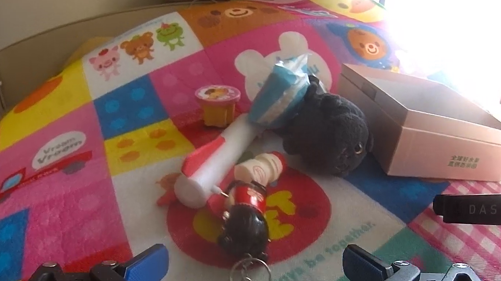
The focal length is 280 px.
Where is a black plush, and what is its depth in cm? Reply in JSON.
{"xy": [331, 137], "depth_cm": 21.9}
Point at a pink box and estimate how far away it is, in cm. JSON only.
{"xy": [429, 130], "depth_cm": 22.1}
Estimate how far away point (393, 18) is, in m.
0.539
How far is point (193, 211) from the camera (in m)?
0.210
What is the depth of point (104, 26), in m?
0.827
